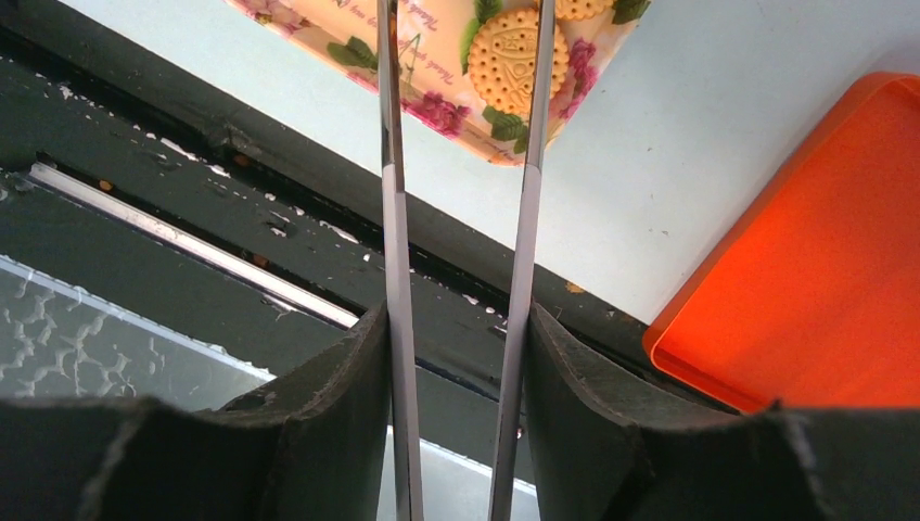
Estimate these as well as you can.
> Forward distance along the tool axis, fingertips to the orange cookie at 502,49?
~135 millimetres
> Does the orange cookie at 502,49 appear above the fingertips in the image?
yes
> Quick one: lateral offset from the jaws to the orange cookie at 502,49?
20 millimetres to the right
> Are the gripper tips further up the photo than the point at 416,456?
yes
